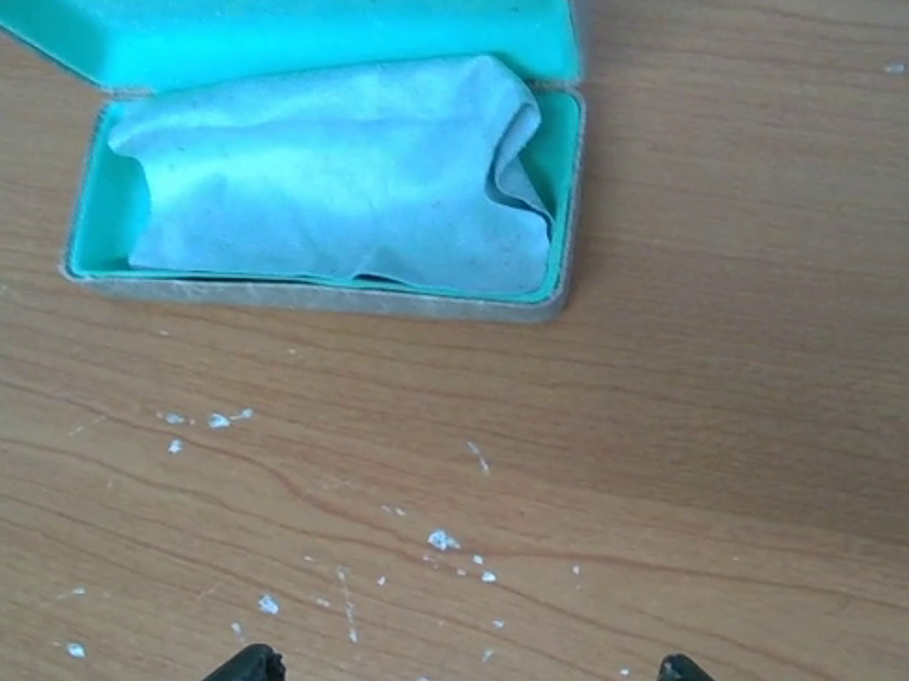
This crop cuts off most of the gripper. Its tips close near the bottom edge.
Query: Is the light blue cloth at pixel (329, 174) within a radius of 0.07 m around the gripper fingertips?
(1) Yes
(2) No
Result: (2) No
